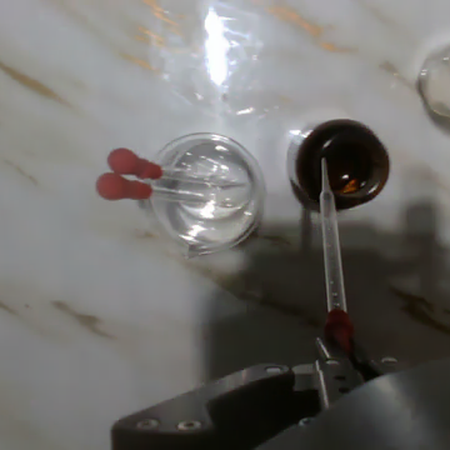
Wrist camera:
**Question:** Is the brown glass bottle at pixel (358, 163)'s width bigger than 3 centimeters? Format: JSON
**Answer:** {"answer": true}

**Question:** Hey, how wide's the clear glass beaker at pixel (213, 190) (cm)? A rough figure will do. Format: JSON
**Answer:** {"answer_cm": 9}

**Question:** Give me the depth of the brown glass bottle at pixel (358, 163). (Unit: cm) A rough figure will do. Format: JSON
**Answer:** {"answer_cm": 32}

